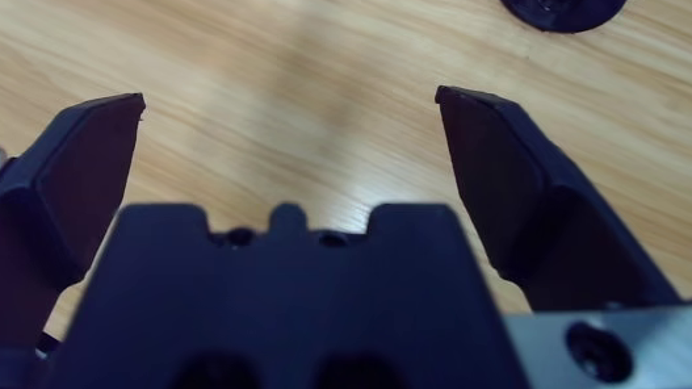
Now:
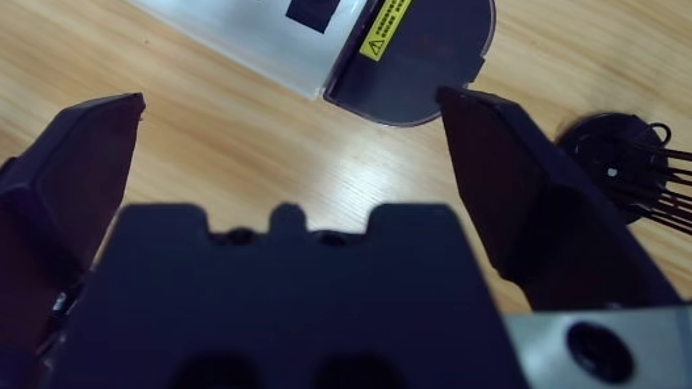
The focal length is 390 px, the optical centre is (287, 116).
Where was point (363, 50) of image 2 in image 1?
out of view
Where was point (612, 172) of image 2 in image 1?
out of view
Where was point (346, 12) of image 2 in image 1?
out of view
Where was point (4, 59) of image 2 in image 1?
out of view
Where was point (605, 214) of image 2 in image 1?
on the gripper
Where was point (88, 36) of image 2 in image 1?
out of view
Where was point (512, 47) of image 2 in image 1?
out of view
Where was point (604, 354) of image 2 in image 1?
on the gripper
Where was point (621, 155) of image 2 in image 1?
out of view
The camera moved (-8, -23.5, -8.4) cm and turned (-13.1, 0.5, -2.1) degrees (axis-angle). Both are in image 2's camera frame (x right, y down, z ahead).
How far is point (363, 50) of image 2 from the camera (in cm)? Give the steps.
In image 1: out of view, so can't triangulate
Depth by eye ~ 22.1 cm
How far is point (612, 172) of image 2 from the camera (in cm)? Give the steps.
In image 1: out of view, so can't triangulate
Depth by eye ~ 36.4 cm
